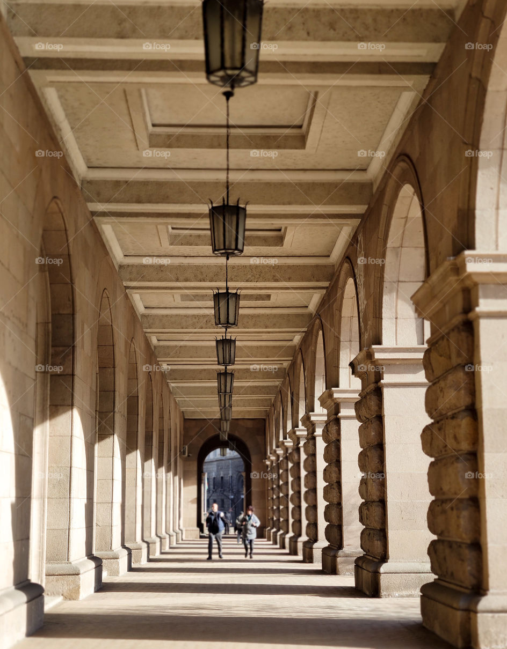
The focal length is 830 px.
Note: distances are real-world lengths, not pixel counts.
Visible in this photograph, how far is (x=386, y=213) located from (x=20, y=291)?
183 inches

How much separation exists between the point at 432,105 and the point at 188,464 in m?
30.1

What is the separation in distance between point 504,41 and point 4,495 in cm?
536

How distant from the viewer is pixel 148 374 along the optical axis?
19126 mm

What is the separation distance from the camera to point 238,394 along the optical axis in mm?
28909

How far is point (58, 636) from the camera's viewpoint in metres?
7.25

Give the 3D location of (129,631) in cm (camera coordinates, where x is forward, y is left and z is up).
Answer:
(749, 111, -276)

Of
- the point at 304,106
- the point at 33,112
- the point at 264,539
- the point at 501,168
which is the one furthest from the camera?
the point at 264,539

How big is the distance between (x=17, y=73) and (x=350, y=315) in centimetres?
768

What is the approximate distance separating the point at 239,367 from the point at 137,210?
13591 millimetres

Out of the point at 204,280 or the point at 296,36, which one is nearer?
the point at 296,36

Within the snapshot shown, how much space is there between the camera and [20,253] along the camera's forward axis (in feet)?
24.5

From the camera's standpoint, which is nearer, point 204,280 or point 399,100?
point 399,100

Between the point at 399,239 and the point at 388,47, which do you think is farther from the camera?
the point at 399,239

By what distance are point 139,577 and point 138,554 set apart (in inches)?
122

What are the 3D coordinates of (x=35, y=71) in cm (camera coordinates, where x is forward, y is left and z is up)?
(769, 201, 234)

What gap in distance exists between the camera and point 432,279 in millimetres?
7191

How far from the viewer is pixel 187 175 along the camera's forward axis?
10733mm

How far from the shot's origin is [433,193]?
309 inches

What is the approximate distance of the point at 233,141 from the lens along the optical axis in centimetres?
989

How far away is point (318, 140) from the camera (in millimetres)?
9818

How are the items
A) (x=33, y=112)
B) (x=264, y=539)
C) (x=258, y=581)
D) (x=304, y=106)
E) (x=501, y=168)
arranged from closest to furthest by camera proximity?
(x=501, y=168) → (x=33, y=112) → (x=304, y=106) → (x=258, y=581) → (x=264, y=539)

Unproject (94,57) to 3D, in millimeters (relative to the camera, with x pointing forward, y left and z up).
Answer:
(7662, 1459, 2456)
